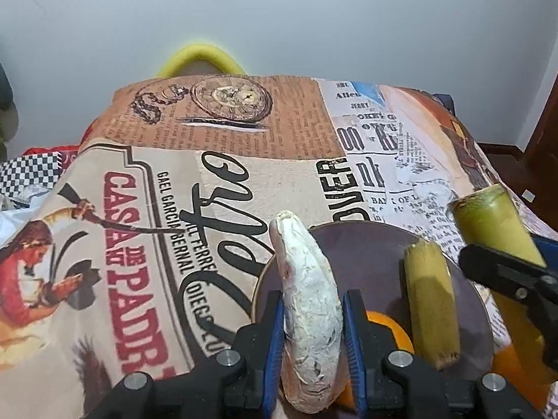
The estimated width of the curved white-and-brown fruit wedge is 2.1 centimetres.
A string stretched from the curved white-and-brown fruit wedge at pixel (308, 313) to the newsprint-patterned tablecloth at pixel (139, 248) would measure 20.7 centimetres.
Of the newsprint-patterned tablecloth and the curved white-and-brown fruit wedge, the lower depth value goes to the curved white-and-brown fruit wedge.
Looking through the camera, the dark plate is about 26.6 centimetres away.
